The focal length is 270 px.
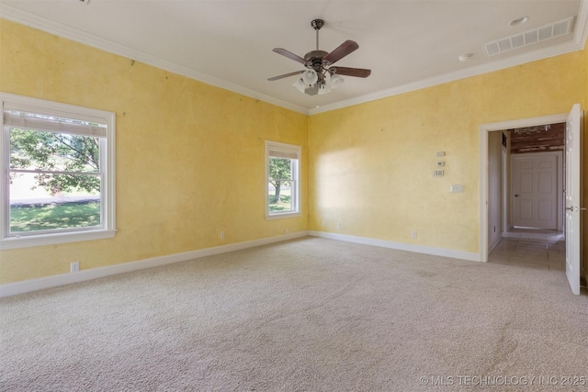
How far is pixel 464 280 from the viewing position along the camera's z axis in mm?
3521

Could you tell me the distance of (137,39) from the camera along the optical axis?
357 cm

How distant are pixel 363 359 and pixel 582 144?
401 cm

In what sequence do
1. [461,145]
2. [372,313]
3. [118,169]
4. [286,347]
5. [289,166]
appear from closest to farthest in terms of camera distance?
[286,347], [372,313], [118,169], [461,145], [289,166]

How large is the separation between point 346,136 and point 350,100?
2.49 ft

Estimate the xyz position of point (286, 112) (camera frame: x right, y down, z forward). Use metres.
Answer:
(-0.18, -1.91, 6.27)

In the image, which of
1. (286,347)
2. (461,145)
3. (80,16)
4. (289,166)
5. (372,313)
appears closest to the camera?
(286,347)

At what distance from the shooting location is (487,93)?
4305mm

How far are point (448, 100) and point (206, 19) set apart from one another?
397 centimetres

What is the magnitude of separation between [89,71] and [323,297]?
4.08 metres

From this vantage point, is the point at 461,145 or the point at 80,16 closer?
the point at 80,16

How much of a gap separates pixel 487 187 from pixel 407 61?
2.41 m

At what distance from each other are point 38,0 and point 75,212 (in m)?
2.37

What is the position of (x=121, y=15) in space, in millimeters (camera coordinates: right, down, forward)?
(-1930, -2028, 3074)

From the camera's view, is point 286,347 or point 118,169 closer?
point 286,347

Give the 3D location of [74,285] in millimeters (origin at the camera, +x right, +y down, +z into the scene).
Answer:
(-2670, 1097, 3344)

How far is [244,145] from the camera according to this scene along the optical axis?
543cm

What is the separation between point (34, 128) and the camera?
321cm

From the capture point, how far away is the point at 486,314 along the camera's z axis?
258cm

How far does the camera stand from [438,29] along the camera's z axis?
334cm

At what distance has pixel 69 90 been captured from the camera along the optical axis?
342 centimetres

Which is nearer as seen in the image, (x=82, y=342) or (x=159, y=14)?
(x=82, y=342)

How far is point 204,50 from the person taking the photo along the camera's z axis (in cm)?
383
